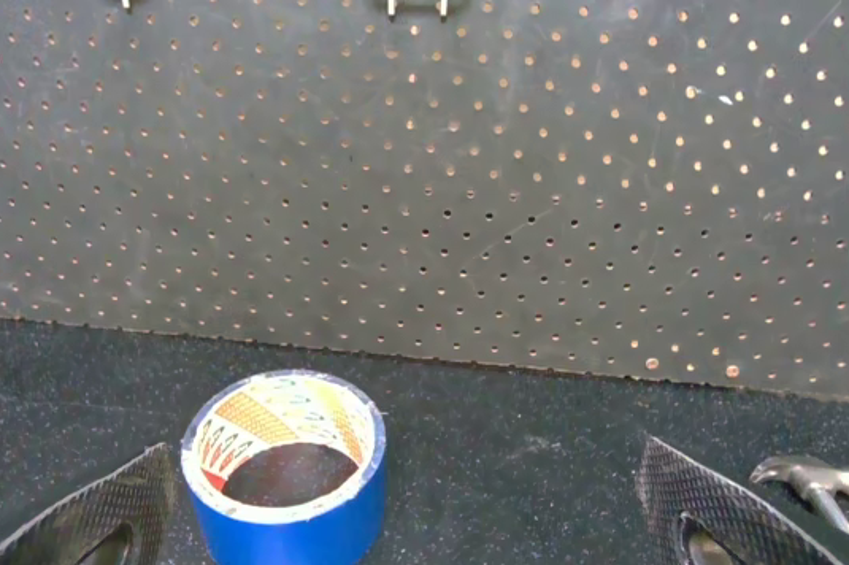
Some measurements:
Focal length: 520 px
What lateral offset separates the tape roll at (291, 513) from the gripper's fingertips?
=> The horizontal offset in the image from the tool tip to the tape roll is 4.6 cm to the left.
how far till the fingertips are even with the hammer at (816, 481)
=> Along where the gripper points, the separation between its tips and the hammer at (816, 481) is 11.5 cm.
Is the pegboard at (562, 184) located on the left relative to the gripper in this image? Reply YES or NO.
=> NO
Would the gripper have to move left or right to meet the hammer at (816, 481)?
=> Relative to my fingers, the hammer at (816, 481) is on my right.
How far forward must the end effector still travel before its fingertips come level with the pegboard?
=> Ignoring sideways offset, the pegboard is ahead of the fingertips along the gripper's pointing direction by 22.4 cm.
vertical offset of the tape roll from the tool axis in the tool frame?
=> The up/down offset of the tape roll from the tool axis, in the tool frame, is 9.8 cm down.
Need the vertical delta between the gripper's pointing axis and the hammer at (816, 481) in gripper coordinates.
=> In the end effector frame, the vertical misalignment between the approach axis and the hammer at (816, 481) is 13.5 cm down.
